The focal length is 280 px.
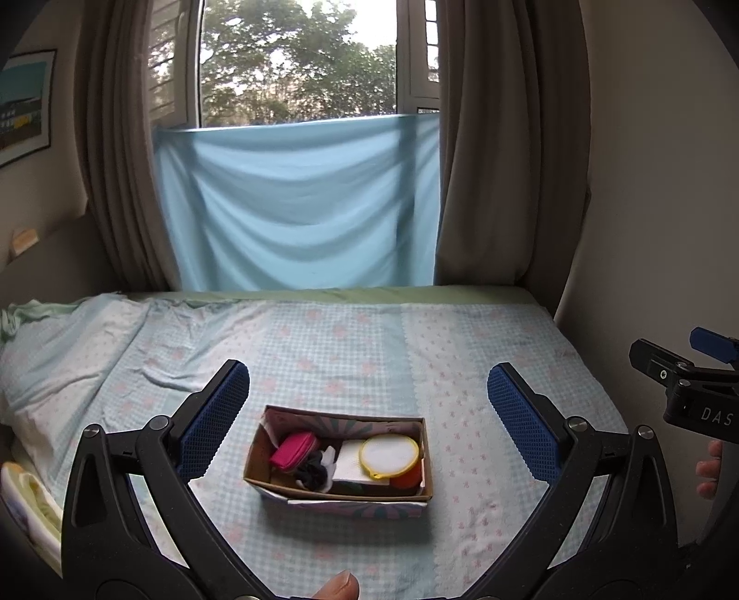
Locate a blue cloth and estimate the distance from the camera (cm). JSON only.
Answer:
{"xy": [300, 203], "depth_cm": 112.4}

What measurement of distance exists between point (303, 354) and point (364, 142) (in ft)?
2.622

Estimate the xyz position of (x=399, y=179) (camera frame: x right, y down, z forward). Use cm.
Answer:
(11.8, -41.1, 108.9)

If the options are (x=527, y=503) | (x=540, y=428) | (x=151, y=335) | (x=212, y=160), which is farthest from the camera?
(x=212, y=160)

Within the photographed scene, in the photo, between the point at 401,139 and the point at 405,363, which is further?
the point at 401,139

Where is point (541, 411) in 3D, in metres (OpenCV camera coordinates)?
(0.056, 0.043, 0.075)

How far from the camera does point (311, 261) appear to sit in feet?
4.121

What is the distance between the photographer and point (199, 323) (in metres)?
0.875

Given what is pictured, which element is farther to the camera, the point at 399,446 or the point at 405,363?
the point at 405,363

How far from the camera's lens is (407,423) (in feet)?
1.639

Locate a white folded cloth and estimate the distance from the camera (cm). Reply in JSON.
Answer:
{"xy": [350, 464], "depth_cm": 45.3}

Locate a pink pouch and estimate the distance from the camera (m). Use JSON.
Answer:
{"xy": [294, 450], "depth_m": 0.465}

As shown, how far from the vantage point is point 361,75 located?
900 mm

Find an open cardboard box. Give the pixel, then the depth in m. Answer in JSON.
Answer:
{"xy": [259, 457], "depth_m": 0.435}

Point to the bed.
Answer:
[485,369]

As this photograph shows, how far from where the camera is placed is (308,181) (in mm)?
1079

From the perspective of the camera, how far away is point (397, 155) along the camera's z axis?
103.9cm

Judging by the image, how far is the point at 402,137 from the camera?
39.44 inches

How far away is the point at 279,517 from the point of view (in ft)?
1.250

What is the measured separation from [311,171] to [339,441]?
0.955 m

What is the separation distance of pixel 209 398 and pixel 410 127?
1.125 m

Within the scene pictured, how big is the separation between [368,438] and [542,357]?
1.839 feet
